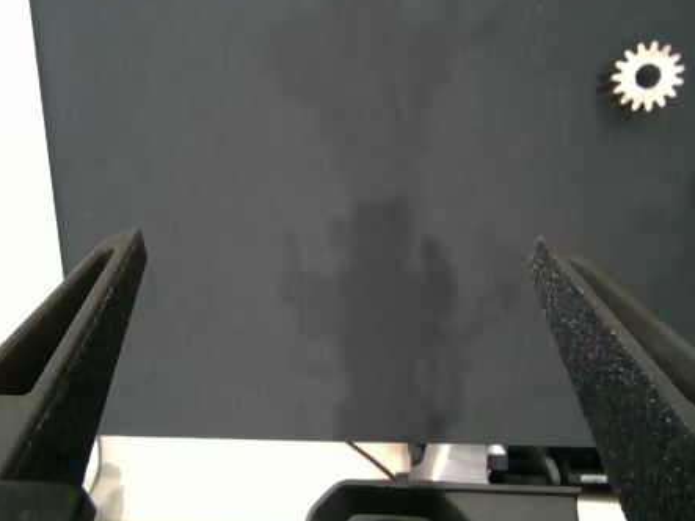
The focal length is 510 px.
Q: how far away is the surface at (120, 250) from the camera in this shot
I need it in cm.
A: 10.7 cm
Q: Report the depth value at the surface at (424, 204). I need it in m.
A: 0.392 m
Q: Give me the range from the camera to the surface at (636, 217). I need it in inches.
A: 15.2 in
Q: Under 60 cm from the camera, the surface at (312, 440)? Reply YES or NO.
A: YES
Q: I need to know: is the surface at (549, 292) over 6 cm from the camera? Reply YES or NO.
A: YES
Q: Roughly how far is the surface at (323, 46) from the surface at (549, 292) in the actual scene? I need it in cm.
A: 31.3 cm
